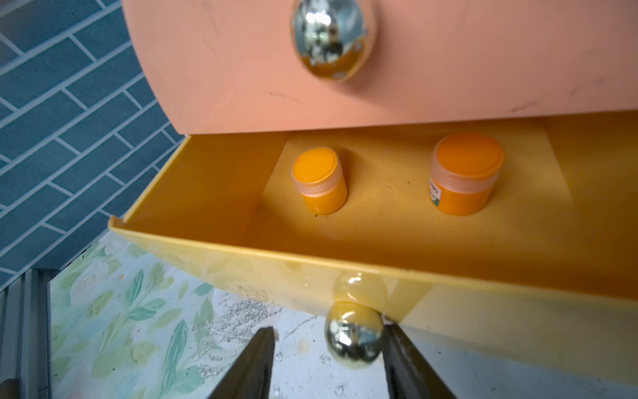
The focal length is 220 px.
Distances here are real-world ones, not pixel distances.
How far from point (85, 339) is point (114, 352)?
0.063 m

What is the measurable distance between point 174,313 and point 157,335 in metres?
0.027

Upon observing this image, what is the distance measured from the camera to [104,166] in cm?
42.6

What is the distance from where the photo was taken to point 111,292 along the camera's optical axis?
1.079ft

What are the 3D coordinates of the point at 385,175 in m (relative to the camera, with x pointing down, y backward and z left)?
(-0.022, -0.166, -0.047)

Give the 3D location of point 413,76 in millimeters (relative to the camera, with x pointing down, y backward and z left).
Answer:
(-36, -66, -27)

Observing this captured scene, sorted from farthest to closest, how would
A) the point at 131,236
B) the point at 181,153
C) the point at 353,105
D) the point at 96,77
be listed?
the point at 96,77
the point at 181,153
the point at 131,236
the point at 353,105

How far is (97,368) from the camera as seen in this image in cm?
27.0

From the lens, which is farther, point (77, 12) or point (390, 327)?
point (77, 12)

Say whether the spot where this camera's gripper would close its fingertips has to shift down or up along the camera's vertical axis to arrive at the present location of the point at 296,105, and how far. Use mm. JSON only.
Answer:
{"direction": "up", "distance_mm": 87}

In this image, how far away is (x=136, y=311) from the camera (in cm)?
29.8

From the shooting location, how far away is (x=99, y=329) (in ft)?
0.982

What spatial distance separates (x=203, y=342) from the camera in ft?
0.818

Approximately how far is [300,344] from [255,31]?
23.2 centimetres

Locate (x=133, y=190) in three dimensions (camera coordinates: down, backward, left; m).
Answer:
(-0.033, -0.476, 0.403)

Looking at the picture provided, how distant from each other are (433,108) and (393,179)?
94 millimetres

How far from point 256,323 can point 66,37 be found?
0.475 meters

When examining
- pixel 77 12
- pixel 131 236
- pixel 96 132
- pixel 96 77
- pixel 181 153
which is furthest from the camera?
pixel 96 132

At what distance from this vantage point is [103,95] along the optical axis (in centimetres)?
38.5

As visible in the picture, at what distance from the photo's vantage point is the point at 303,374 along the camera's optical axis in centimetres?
20.7

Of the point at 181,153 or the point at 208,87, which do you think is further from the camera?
the point at 181,153

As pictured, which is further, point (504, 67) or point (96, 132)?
point (96, 132)

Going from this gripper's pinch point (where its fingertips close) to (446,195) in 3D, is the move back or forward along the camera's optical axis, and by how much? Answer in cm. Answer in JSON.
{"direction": "forward", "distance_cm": 3.8}

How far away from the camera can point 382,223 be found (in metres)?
0.154

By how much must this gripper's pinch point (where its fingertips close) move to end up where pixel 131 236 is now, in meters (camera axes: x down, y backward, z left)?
(-0.038, -0.004, 0.086)

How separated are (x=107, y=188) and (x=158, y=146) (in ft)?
0.389

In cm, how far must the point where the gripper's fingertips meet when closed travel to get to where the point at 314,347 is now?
14.2
